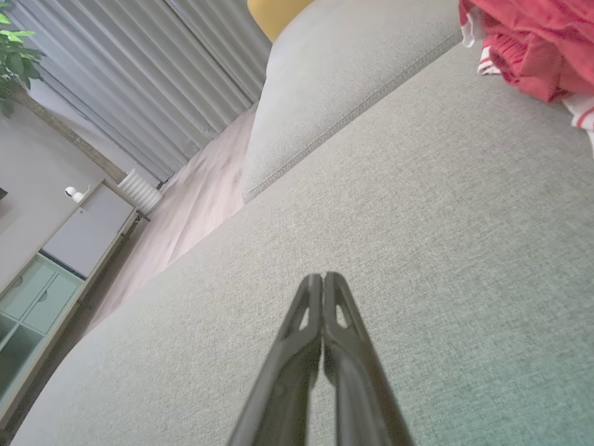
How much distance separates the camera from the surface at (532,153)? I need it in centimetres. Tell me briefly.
In this image, the depth of the surface at (532,153) is roughly 18.6 centimetres.
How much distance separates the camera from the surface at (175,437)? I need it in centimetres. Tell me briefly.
In this image, the depth of the surface at (175,437) is roughly 22.8 centimetres.
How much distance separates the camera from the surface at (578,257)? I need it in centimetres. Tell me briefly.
In this image, the depth of the surface at (578,257) is roughly 13.6 centimetres.
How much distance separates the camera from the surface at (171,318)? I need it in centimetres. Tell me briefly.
In this image, the depth of the surface at (171,318) is roughly 35.1 centimetres.
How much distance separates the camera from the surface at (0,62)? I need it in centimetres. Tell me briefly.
In this image, the depth of the surface at (0,62) is roughly 277.2 centimetres.
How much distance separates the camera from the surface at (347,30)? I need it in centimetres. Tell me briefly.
In this image, the depth of the surface at (347,30) is roughly 85.3 centimetres.
